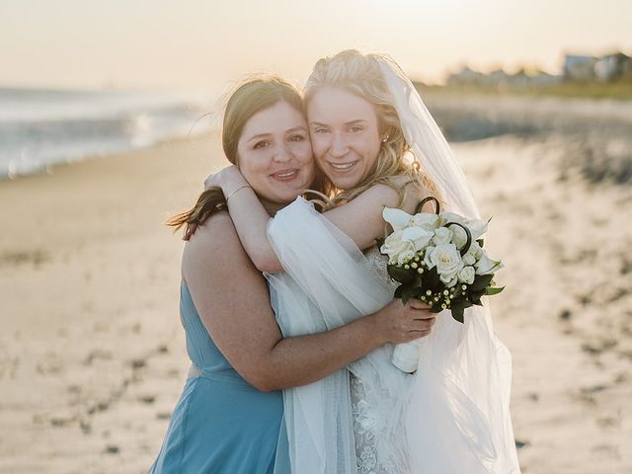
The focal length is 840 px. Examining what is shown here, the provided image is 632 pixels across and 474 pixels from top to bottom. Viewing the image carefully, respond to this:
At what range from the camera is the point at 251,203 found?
3.49 m

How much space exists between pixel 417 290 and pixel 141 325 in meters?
6.00

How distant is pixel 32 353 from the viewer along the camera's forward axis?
795 centimetres

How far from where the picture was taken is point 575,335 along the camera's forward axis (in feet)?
25.5

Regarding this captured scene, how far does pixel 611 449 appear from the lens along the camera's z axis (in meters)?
5.58

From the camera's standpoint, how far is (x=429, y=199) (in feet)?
11.0

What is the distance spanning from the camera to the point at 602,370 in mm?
6895

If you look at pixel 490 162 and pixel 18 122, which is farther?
pixel 18 122

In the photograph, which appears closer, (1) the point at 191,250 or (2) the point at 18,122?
(1) the point at 191,250

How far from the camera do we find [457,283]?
3061mm

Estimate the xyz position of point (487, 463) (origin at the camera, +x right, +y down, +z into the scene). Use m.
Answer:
(0.69, 0.91, 3.37)

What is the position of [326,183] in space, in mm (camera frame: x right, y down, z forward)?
(50, -258, 4008)

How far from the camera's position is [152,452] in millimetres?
5859

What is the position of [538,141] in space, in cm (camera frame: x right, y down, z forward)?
(785, -336, 2953)

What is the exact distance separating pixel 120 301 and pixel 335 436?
22.0 feet

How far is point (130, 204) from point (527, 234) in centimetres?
785

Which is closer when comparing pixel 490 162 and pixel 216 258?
pixel 216 258

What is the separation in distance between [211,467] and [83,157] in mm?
23000

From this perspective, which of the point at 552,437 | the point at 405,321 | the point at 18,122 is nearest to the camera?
the point at 405,321

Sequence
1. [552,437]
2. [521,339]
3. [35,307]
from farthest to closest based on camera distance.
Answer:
[35,307] > [521,339] > [552,437]

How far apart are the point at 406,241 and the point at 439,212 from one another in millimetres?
413

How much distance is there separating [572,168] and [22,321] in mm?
14803

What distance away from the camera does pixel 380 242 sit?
10.7ft
